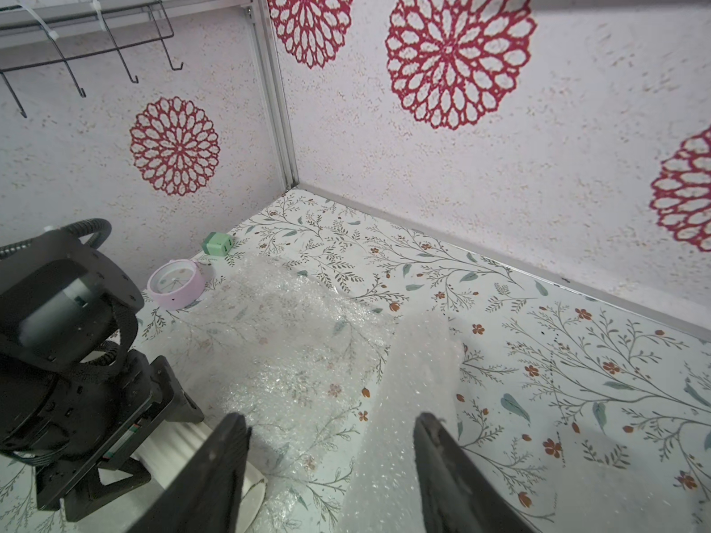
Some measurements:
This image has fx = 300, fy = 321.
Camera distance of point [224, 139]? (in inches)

approximately 24.1 inches

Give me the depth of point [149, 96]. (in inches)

approximately 18.6 inches

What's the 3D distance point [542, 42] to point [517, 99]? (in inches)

approximately 2.5 inches

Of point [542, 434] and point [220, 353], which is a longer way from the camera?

point [220, 353]

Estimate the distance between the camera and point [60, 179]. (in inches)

approximately 16.4 inches

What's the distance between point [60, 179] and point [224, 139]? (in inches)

approximately 11.4 inches

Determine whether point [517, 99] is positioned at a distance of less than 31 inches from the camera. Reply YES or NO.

YES

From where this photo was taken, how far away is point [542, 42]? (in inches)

approximately 15.1 inches

